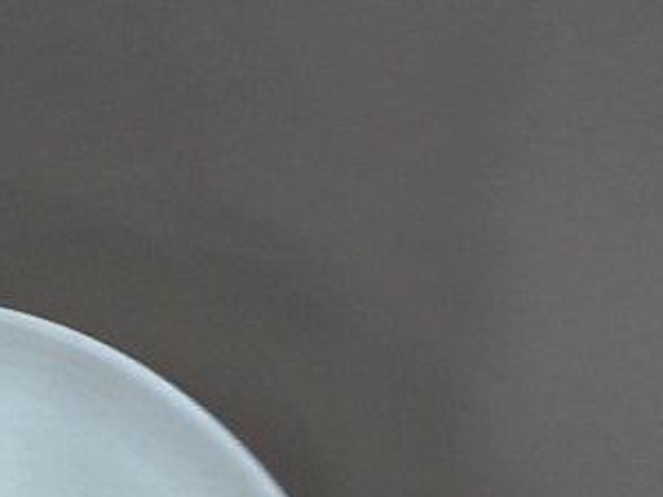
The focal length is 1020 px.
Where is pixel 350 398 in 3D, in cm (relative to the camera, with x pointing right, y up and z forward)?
(0.4, -3.6, 24.6)

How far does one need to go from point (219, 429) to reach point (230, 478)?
0.039 ft

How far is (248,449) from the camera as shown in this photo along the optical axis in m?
0.250

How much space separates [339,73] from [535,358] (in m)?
0.081

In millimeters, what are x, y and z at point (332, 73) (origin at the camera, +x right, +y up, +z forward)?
(0, 41, 238)

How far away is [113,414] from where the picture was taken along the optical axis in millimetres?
240

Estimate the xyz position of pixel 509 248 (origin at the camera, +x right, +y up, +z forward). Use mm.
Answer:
(41, 0, 239)

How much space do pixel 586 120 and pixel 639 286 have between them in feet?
0.130

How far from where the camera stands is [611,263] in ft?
0.776

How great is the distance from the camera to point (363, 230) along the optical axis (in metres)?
0.241

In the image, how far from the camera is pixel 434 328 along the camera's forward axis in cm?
24.2

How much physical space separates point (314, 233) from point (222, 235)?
2.3 cm

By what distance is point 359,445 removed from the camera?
0.811ft

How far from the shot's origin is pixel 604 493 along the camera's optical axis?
243 millimetres

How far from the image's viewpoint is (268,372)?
0.247 meters

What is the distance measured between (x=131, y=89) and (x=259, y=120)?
0.032 metres

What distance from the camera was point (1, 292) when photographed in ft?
0.827

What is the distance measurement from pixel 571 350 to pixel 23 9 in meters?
0.154
